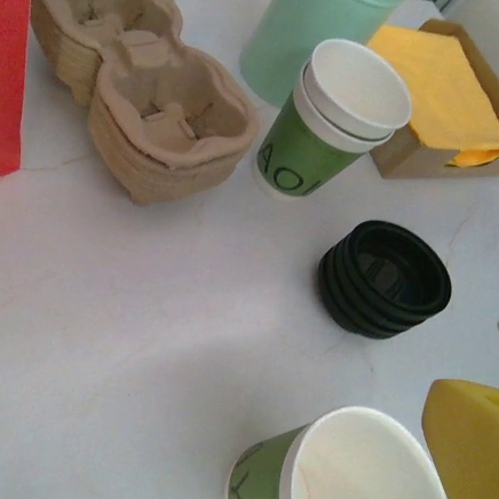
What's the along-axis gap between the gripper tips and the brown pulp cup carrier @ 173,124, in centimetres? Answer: 29 cm ahead.
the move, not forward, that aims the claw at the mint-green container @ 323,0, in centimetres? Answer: Move 11 cm right and 9 cm up to align with the mint-green container @ 323,0.
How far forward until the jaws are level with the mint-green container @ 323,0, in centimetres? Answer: 37 cm from the fingertips.
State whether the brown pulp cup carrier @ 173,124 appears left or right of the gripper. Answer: Should be left.
